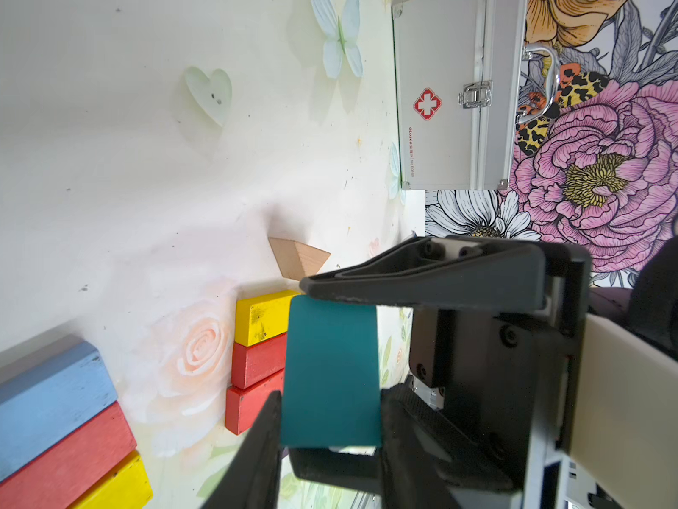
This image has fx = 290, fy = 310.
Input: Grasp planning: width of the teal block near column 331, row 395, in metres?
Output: 0.031 m
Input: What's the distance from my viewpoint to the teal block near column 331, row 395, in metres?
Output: 0.093 m
